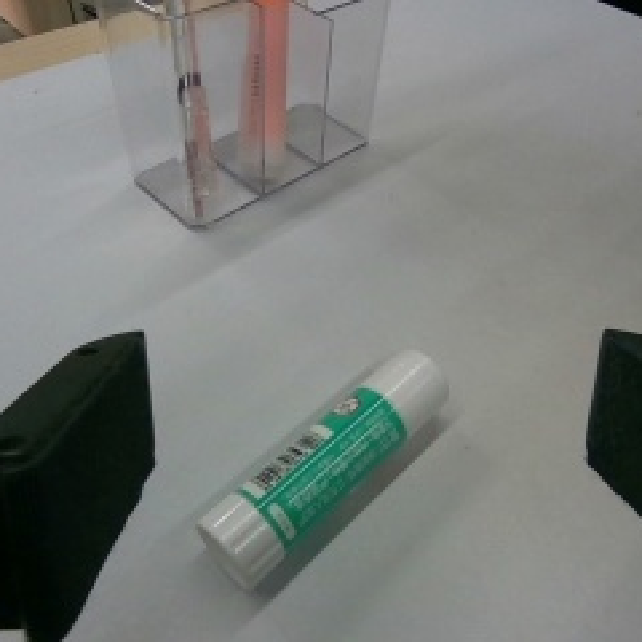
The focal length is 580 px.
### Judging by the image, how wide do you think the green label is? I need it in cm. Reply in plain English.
The real-world width of the green label is close to 2.2 centimeters.

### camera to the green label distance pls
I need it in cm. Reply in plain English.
The green label appears at a camera distance of 18.3 centimeters.

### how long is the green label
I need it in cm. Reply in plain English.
From one end to the other, the green label is roughly 5.4 centimeters.

